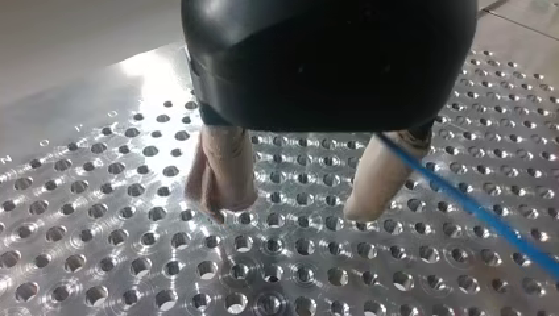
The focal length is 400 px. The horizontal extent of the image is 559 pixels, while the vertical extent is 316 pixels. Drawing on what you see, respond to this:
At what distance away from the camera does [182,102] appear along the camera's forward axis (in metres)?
0.254

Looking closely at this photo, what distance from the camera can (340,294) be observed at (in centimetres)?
16.9

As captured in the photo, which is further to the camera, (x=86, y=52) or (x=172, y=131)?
(x=86, y=52)

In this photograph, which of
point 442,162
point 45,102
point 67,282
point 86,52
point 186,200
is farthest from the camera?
point 86,52

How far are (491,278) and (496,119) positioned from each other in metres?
0.120

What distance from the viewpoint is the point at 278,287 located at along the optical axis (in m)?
0.170

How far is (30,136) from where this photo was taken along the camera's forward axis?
8.90 inches

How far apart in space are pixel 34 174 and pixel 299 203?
0.137 metres

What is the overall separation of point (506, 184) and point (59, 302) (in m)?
0.221

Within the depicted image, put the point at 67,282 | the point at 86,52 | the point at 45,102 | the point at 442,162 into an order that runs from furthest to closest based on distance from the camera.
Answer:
the point at 86,52, the point at 45,102, the point at 442,162, the point at 67,282

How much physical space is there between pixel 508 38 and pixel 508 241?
8.30 inches

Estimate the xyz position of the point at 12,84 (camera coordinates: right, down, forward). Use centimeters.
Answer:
(-17.6, -5.6, 26.0)

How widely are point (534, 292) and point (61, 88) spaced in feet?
0.934

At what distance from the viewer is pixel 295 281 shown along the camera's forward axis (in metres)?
0.172

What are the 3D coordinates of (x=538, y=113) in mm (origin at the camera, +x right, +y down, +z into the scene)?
(165, -37, 260)

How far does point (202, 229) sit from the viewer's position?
189 mm

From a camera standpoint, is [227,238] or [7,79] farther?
[7,79]

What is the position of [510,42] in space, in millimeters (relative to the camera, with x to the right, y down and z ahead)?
(183, -103, 324)

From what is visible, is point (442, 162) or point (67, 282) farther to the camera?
point (442, 162)

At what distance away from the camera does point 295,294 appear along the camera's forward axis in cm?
16.8

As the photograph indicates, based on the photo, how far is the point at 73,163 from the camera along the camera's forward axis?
213mm

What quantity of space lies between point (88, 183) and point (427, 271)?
0.556 ft

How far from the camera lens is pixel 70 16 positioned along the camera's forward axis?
326 mm
